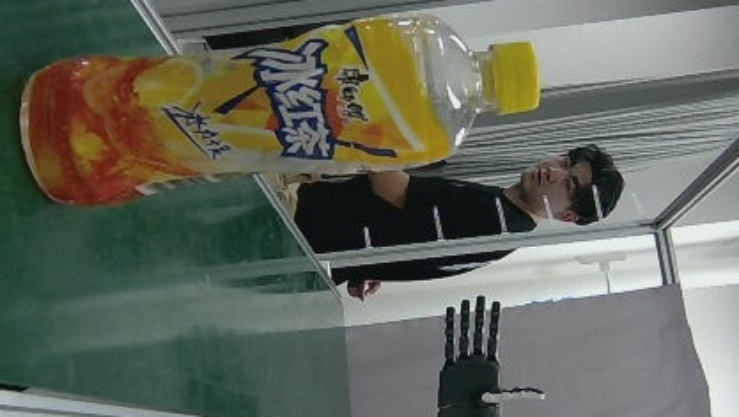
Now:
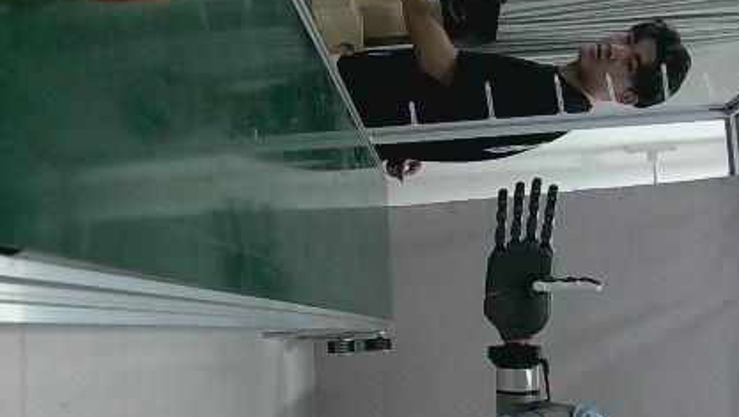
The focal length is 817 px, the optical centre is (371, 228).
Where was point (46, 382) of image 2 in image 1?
out of view
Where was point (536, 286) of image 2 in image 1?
[484, 398]
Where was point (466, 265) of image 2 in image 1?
[424, 379]
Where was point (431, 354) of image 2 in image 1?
out of view
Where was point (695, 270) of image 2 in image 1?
[638, 376]
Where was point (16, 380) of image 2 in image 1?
out of view
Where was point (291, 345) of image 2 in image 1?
out of view
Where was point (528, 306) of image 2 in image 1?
out of view
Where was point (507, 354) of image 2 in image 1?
out of view
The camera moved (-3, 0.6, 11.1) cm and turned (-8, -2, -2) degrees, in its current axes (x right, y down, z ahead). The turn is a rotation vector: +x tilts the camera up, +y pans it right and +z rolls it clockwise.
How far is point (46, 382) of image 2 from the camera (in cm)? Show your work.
Same point in image 1: out of view, so can't triangulate
Depth by eye ~ 64.6 cm
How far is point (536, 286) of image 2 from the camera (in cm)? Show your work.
Same point in image 1: (484, 398)
Lens distortion: small
Corrected for the turn = (484, 398) rotated by (8, 2, 2) degrees = (507, 286)
Parallax in x = 507 - 536 = -29 px
Pixels from centre = 507 - 371 = 136 px
Depth = (focal length * move right - pixels from centre * move ahead) / parallax = (817 * (-3) - 136 * 11.1) / (-29) = (-2451 - 1509.6) / (-29) = -3960.6 / (-29) = 136.6 cm
